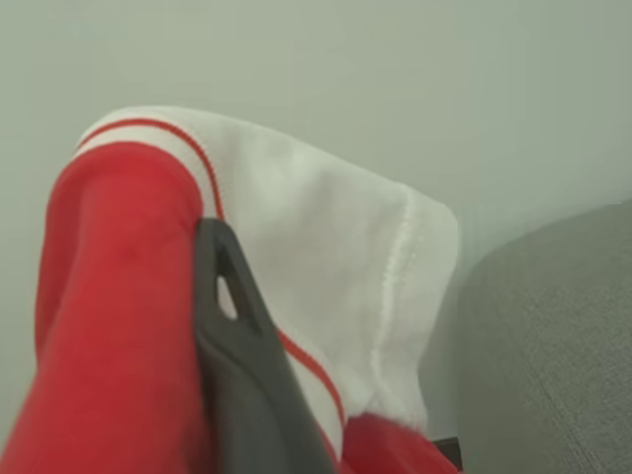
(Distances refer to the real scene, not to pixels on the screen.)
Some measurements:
The segment joining the spot at x=371, y=140 and the spot at x=442, y=140 has a length of 5.8 cm.
The distance separating the spot at x=486, y=229 and the spot at x=324, y=90 is roughly 19.3 cm.
The real-world distance between the spot at x=405, y=4 and the spot at x=560, y=5 is approximately 11.4 cm.
The camera sees the spot at x=324, y=90 at a depth of 52.4 cm.
The spot at x=405, y=4 appears at a camera distance of 49.4 cm.
Along the camera's viewing axis, the spot at x=627, y=129 is 54.7 cm out.
